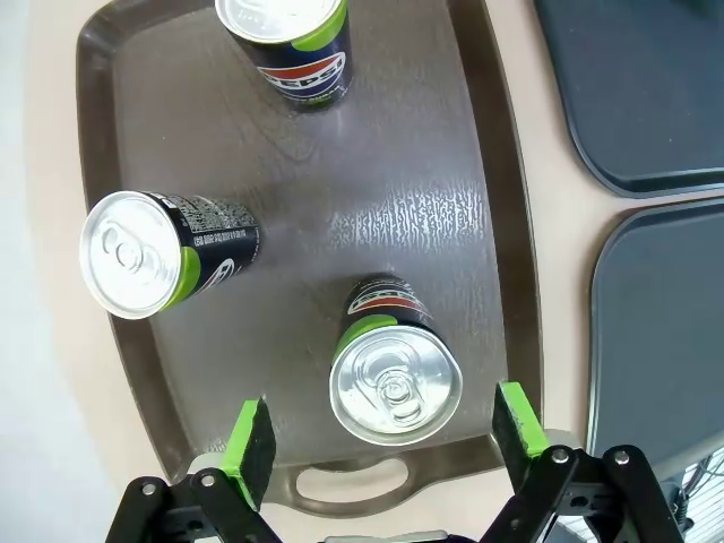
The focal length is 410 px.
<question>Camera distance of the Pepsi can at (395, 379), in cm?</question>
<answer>Roughly 15.3cm.</answer>
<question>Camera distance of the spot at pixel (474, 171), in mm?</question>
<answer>Its depth is about 252mm.</answer>
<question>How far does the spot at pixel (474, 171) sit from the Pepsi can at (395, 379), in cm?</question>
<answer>They're about 16.1cm apart.</answer>
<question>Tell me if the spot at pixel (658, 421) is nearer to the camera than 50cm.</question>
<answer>Yes</answer>
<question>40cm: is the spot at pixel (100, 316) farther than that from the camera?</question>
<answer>No</answer>
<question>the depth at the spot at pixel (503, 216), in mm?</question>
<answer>Its depth is about 253mm.</answer>
